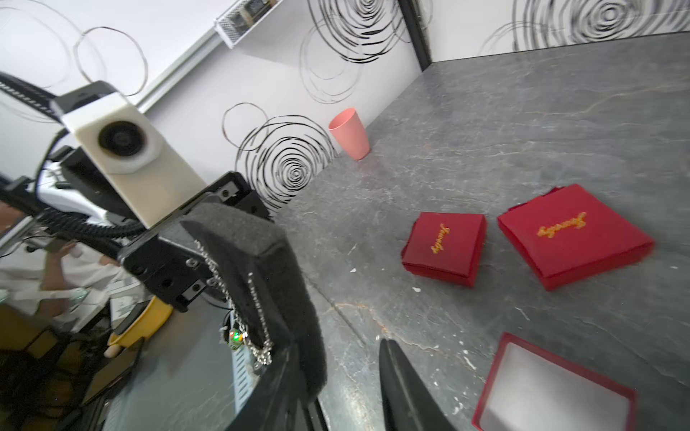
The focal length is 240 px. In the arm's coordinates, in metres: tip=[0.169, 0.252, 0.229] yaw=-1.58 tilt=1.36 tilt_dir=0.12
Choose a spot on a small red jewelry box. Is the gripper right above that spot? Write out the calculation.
Small red jewelry box: pixel (442, 252)
Where the gripper would land: (339, 352)
Offset right in the picture ≈ 0.040 m
Offset up in the picture ≈ 0.163 m
Picture right, in the arm's axes = (cos(yaw), sin(yaw)) = (cos(-1.58), sin(-1.58)) = (-0.009, -1.000)
Picture up, in the arm's axes = (-sin(yaw), cos(yaw)) = (1.000, -0.009)
Move = offset right * picture right + offset up * picture up = 0.040 * (-0.009, -1.000) + 0.163 * (1.000, -0.009) = (0.163, -0.041) m
Goal = tip + move = (0.169, 0.252) + (0.163, -0.041) = (0.332, 0.211) m
Distance to move = sqrt(0.163^2 + (-0.041)^2) = 0.168 m
Lined up (within 0.02 m)? 0.168 >= 0.02, so no
